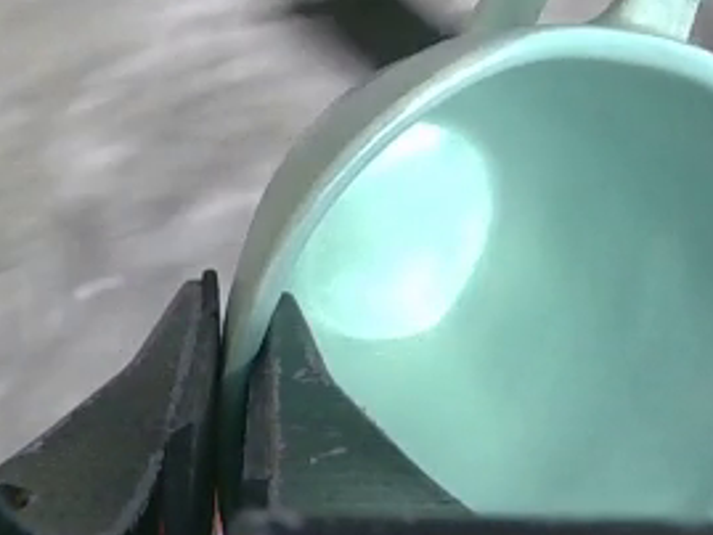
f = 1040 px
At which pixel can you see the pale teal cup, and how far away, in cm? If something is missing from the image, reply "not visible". (557,290), 17.4 cm
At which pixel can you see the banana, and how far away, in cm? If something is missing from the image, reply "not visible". not visible
